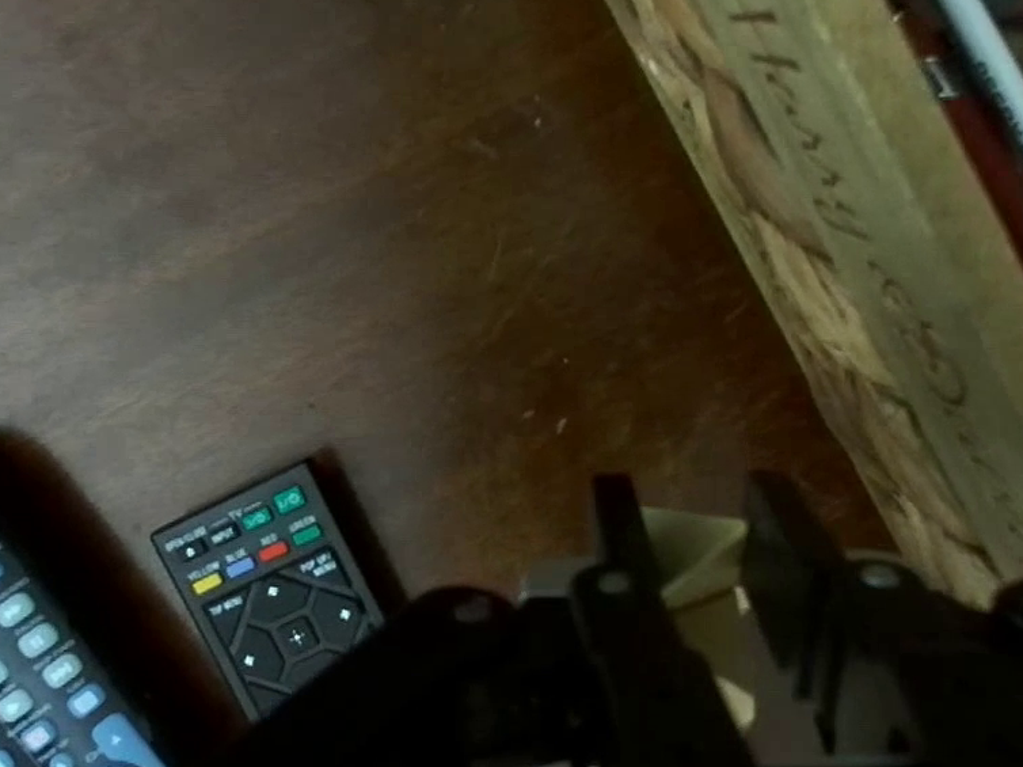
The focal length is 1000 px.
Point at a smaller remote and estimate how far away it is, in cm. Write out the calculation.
Pixel: (258, 555)
Opposite edges: (199, 629), (350, 549)
Size in pixels = sqrt((350 - 199)**2 + (629 - 549)**2) = 171 px
Physical size ~ 4.4 cm
Depth = focal length * physical size / size in pixels = 1000 * 4.4 / 171 = 25.7 cm
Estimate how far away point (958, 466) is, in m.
0.189
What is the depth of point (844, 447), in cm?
26.9
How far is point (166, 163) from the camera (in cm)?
26.1
